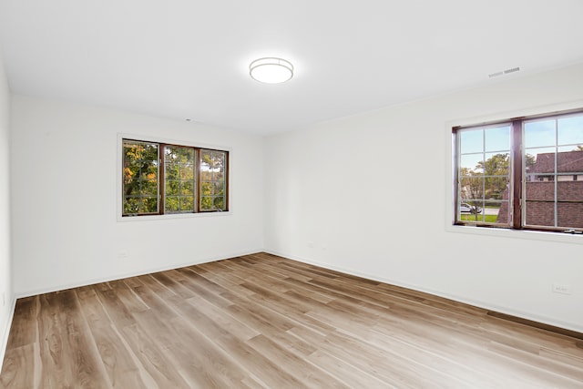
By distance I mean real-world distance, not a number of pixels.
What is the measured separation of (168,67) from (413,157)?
3.19m

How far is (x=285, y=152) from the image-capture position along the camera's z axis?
5.83 meters

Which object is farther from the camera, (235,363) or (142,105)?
(142,105)

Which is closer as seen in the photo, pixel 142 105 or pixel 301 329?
pixel 301 329

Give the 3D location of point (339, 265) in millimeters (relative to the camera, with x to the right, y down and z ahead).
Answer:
(816, 1212, 4805)

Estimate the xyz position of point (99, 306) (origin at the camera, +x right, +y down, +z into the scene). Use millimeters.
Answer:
(-2252, 1316, 3309)

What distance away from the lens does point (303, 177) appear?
545 cm

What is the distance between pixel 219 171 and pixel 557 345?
5.30 m

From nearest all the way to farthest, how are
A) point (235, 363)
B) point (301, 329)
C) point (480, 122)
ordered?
point (235, 363), point (301, 329), point (480, 122)

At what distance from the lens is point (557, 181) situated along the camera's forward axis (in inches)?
117

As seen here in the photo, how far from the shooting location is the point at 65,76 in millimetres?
3041

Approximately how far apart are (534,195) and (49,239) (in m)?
5.97

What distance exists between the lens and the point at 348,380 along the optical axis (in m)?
2.03

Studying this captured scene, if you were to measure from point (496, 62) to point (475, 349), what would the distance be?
8.69ft

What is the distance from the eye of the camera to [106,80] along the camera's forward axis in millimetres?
3164

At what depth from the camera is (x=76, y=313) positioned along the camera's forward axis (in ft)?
10.2

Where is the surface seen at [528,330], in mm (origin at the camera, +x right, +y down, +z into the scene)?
(2312, 1322, 2744)

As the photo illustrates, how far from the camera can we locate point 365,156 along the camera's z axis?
14.5 feet

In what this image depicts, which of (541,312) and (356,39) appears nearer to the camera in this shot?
(356,39)

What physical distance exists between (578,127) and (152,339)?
466cm

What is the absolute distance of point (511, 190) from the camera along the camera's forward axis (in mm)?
3225

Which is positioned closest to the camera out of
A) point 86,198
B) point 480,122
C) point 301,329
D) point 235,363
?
point 235,363

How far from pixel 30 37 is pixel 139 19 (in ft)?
3.44
